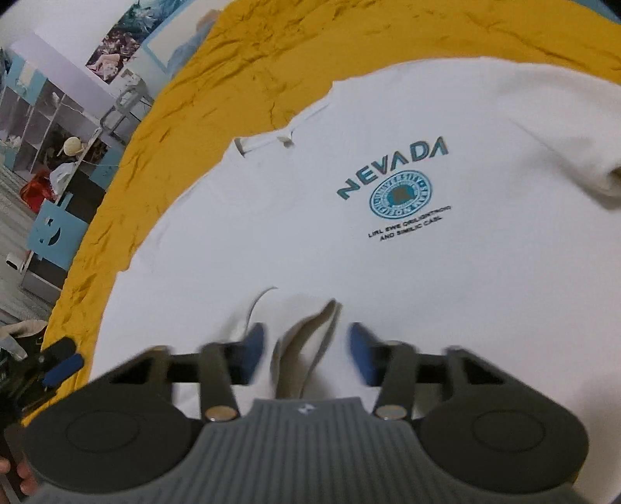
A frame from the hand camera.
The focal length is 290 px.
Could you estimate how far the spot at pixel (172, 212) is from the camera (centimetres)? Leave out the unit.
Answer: 39.9
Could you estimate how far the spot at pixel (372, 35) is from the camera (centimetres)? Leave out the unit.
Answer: 37.0
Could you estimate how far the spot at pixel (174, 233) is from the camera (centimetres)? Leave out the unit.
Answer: 35.8
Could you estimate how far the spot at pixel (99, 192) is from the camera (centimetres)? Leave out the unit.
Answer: 193.2
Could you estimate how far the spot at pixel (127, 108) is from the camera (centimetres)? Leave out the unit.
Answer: 135.9
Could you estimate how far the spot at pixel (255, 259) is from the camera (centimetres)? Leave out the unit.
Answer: 23.9
